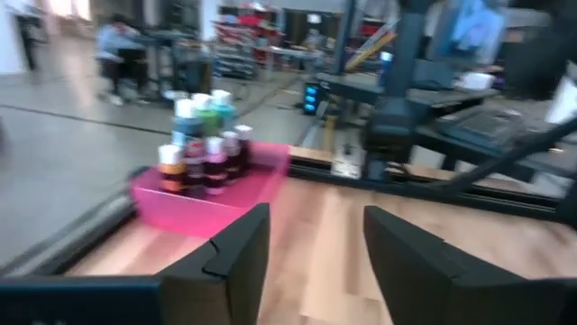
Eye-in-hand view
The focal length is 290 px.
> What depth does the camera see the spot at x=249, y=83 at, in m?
5.65
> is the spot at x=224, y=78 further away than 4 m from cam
yes
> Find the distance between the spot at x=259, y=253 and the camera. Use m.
0.09
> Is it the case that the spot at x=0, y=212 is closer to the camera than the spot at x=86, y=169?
yes
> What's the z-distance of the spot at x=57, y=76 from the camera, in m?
4.78
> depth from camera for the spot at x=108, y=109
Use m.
3.67
